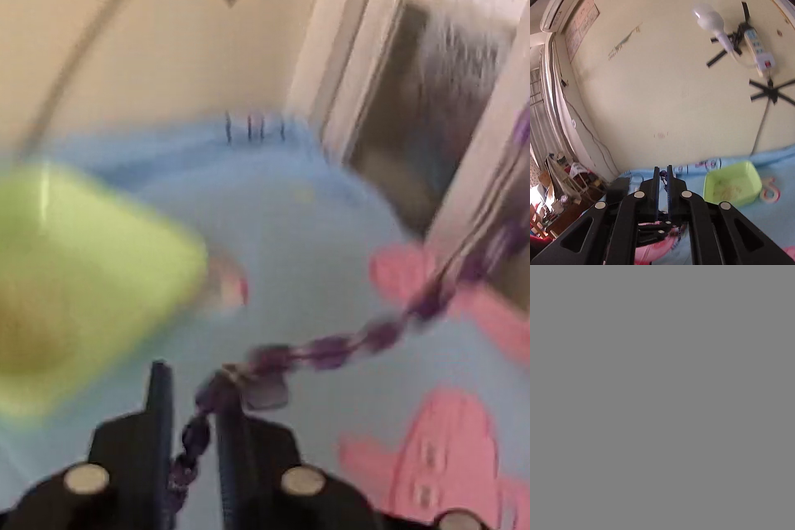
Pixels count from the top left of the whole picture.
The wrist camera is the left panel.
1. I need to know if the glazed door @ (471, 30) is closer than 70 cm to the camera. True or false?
true
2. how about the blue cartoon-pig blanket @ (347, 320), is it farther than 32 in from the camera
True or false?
false
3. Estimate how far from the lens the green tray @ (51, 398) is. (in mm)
202
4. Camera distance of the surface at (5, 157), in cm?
37.9
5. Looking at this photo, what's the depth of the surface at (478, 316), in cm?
45.6
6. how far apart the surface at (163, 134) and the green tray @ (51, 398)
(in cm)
35.0
